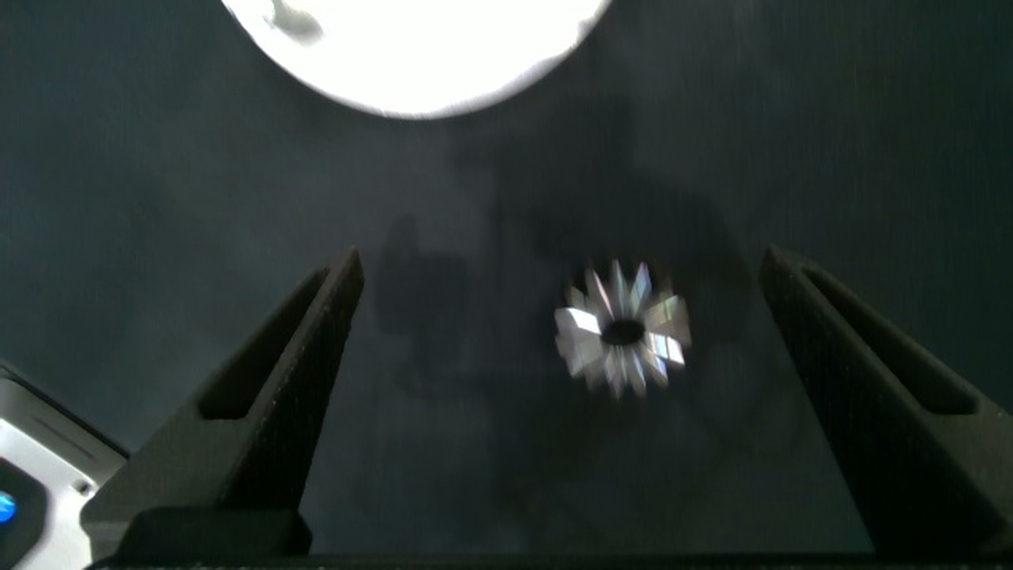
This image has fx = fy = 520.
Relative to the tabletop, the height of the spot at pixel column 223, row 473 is 12 cm.
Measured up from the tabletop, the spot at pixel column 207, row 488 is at 13 cm.
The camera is 18 cm above the tabletop.
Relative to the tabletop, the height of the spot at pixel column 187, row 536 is 13 cm.
